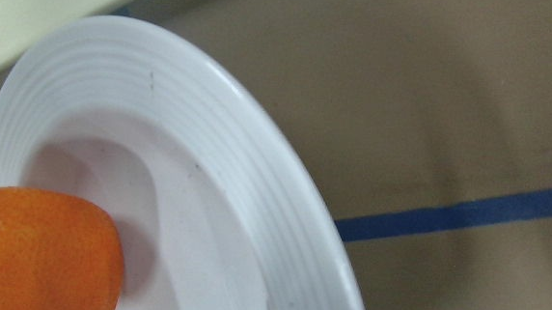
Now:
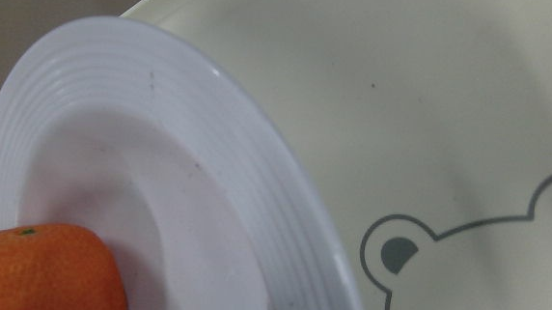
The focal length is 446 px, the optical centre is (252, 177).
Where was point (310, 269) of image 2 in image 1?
moved
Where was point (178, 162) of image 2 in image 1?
moved
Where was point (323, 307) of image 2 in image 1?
moved
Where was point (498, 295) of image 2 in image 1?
out of view
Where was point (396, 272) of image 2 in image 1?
out of view
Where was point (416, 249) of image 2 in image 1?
out of view
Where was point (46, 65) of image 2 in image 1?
moved
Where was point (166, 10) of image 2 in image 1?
out of view
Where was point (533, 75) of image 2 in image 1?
out of view
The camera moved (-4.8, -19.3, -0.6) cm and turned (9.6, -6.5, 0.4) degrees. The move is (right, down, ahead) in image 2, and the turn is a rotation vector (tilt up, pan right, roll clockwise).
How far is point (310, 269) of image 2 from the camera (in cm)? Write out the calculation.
In image 1: it moved, so can't triangulate
Estimated depth ≈ 11.4 cm
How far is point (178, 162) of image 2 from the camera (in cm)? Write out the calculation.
In image 1: it moved, so can't triangulate
Estimated depth ≈ 14.9 cm
